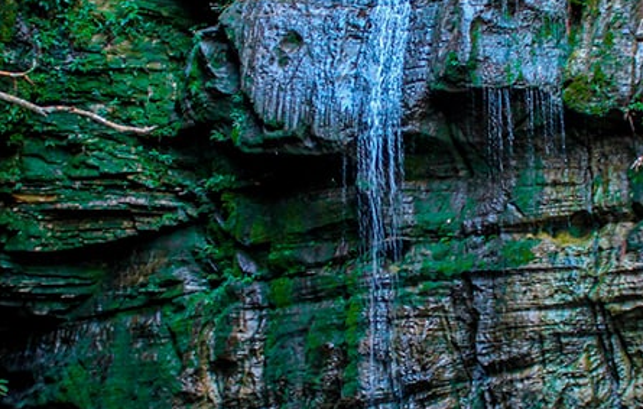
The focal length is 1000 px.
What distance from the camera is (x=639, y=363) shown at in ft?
29.8

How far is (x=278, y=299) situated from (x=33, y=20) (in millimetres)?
4767

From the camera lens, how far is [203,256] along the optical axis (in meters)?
12.3

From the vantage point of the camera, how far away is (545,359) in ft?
31.1

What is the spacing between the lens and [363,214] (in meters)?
11.0

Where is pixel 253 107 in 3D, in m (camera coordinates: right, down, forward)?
(-0.76, -1.09, 11.27)

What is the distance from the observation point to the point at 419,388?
10.2m

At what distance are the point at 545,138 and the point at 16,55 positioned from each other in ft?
22.2

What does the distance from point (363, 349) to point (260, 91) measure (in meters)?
3.07

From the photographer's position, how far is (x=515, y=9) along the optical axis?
10088 mm

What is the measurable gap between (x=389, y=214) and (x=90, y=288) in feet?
14.1

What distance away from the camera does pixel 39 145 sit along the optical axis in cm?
1234

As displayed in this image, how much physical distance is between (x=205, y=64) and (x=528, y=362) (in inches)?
204

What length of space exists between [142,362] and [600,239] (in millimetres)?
5751

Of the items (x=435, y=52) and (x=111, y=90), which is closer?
(x=435, y=52)

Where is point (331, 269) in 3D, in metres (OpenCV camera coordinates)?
(0.12, 0.73, 11.25)

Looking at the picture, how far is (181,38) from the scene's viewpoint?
12.7m

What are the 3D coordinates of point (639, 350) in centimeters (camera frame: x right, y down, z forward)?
(293, 134, 909)

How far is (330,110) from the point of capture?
35.7ft

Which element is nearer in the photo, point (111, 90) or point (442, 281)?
point (442, 281)

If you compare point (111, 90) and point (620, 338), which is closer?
point (620, 338)
